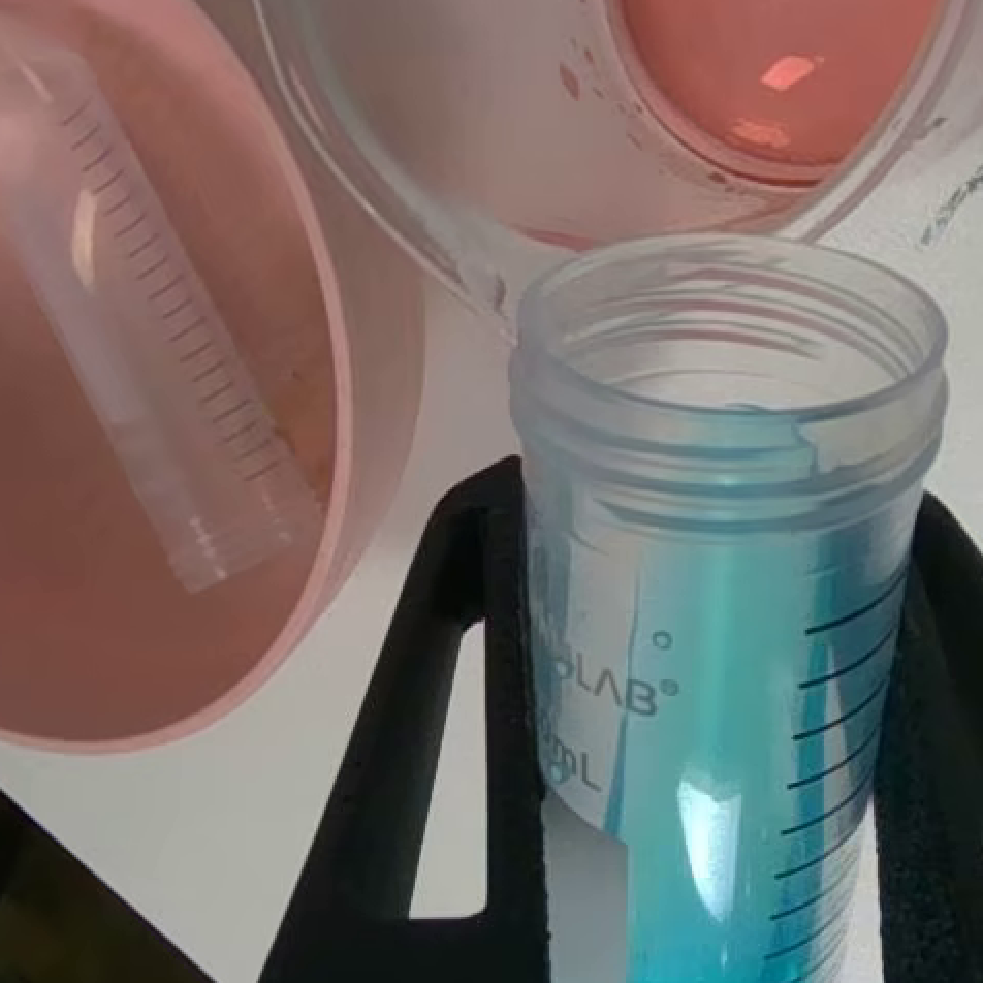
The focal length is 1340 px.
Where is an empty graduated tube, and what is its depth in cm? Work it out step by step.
Position in the image: (139, 345)
Endpoints: (51, 322), (184, 252)
Size in the image = sqrt((184 - 51)**2 + (322 - 252)**2) = 150 px
Real size ~ 2.8 cm
Depth = focal length * real size / size in the image = 1340 * 2.8 / 150 = 25.0 cm
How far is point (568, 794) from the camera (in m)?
0.11
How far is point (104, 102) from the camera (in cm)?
25.2
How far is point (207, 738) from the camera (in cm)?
34.7
